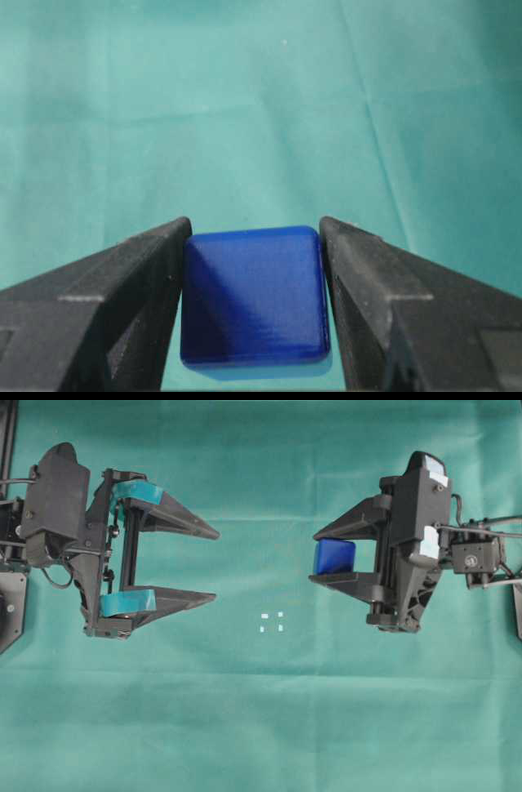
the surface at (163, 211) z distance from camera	43.0 centimeters
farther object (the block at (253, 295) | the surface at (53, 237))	The surface at (53, 237)
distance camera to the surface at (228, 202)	43.5 centimeters
